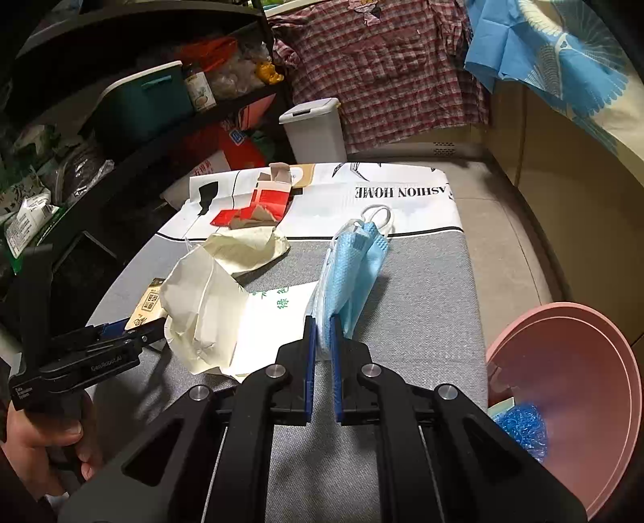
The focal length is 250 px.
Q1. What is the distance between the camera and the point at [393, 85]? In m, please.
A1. 0.747 m

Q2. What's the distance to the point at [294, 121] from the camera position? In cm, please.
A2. 74.6 cm

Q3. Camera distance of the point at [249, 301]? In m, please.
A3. 0.211 m

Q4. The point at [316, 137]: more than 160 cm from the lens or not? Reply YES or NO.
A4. NO

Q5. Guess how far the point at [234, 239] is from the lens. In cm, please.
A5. 22.0 cm

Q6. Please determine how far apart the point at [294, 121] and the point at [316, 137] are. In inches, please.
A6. 3.9 in

